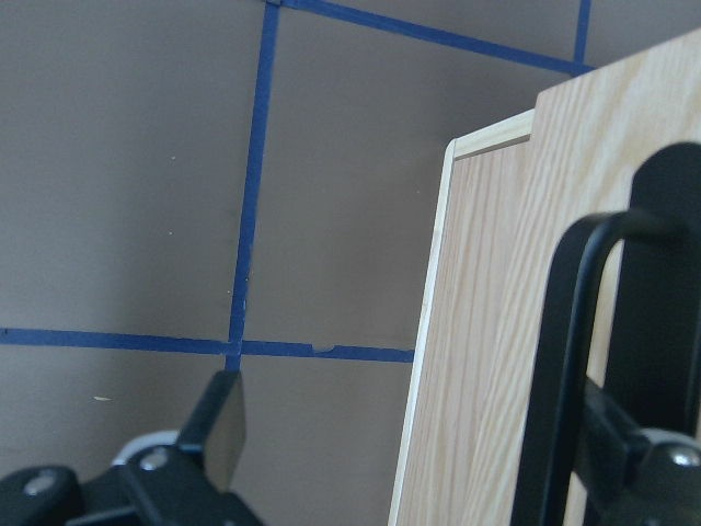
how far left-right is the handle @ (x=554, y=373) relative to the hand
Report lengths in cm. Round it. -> 4 cm right
